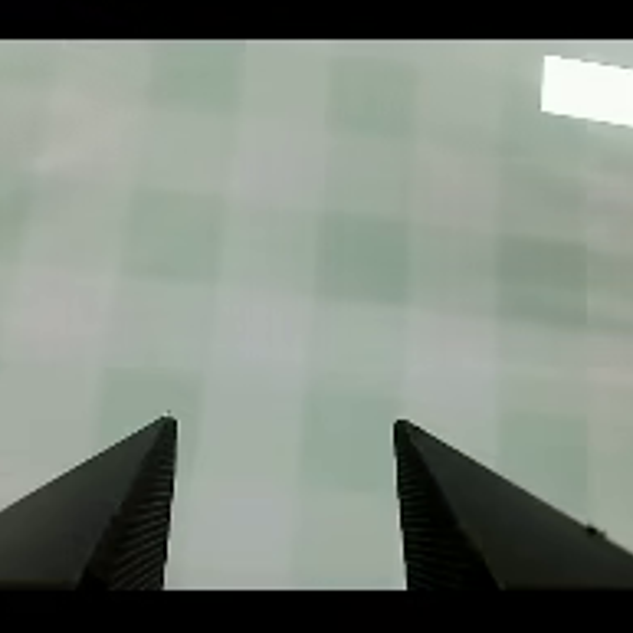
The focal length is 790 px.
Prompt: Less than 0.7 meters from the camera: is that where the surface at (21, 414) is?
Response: yes

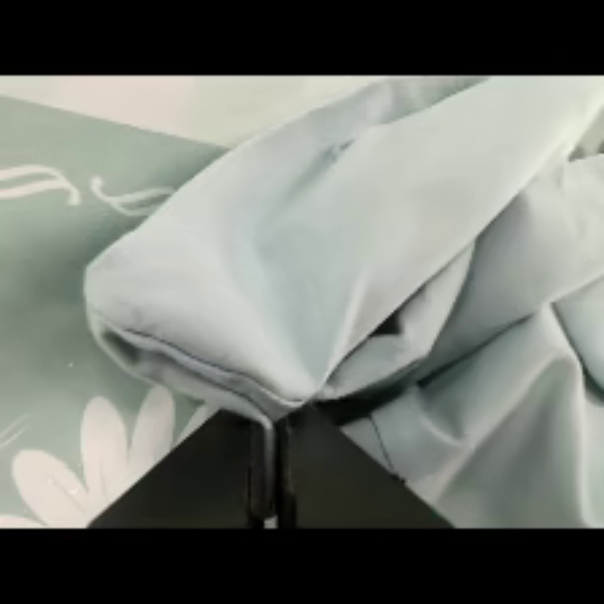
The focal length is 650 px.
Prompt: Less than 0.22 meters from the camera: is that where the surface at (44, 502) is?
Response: yes

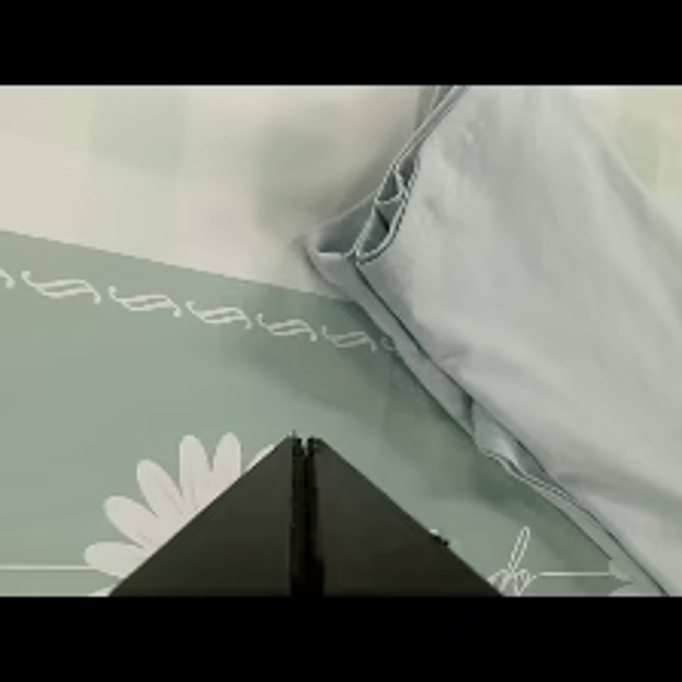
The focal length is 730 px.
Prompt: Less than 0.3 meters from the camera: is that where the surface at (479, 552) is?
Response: no

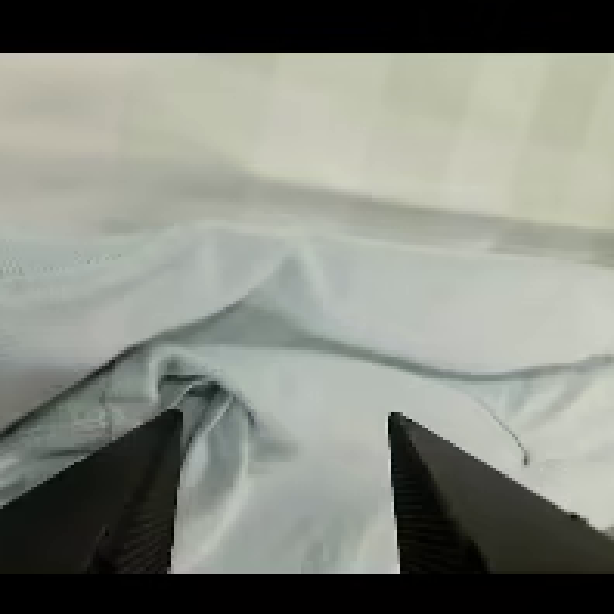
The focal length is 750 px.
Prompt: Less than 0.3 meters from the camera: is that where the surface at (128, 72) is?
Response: yes

